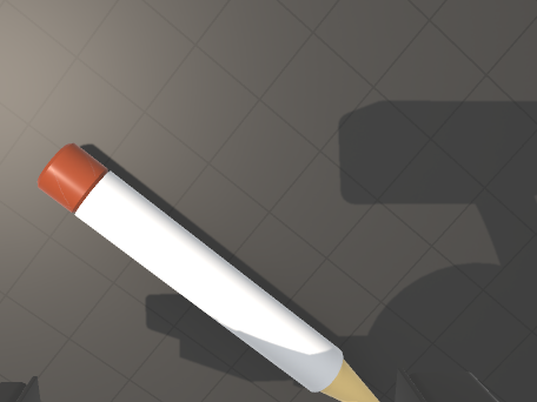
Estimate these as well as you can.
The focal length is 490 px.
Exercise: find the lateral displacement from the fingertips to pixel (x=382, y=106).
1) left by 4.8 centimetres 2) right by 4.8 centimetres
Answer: 2
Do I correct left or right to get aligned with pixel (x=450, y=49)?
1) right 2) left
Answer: 1
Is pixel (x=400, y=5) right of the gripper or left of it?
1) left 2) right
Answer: 2
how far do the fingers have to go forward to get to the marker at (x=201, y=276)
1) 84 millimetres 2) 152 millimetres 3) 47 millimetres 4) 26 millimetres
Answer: 3
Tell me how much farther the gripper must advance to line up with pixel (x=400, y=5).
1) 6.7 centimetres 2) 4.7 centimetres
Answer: 1
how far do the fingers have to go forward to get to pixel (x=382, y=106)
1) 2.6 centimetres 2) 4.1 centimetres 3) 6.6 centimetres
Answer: 3
